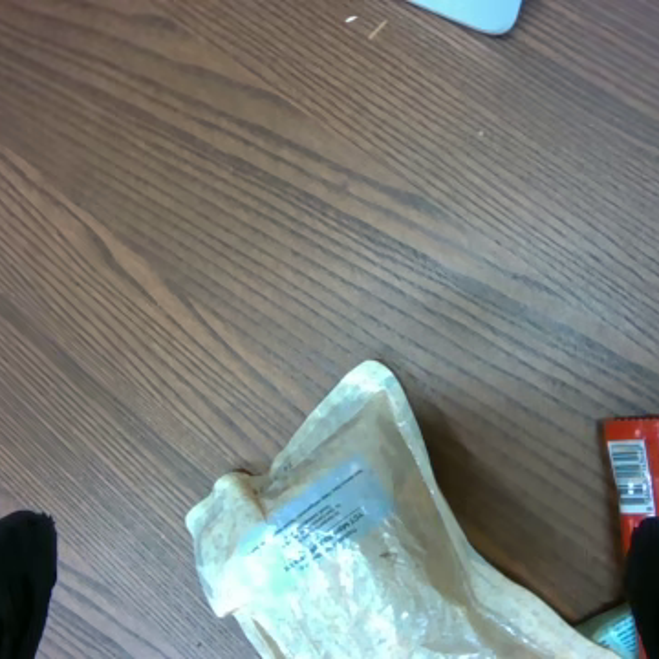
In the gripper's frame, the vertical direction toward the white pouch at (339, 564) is down.
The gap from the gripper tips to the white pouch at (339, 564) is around 0.20m.
